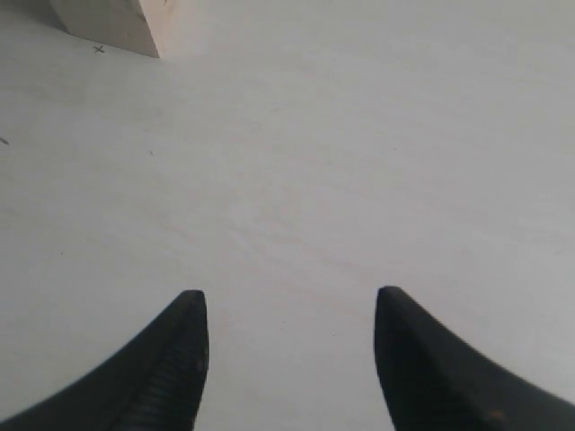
<question>Find the distance between point (322, 64) and the camera.
A) 18 centimetres
B) 170 centimetres
C) 81 centimetres
D) 39 centimetres</question>
<answer>D</answer>
<question>Find the distance between point (262, 259) and the camera.
A) 17 centimetres
B) 33 centimetres</question>
<answer>B</answer>
<question>Find the distance between point (109, 57) and the camera.
A) 156 centimetres
B) 76 centimetres
C) 37 centimetres
D) 18 centimetres</question>
<answer>C</answer>
<question>Find the distance between point (200, 59) and the camera.
A) 38 centimetres
B) 24 centimetres
C) 15 centimetres
D) 60 centimetres</question>
<answer>A</answer>
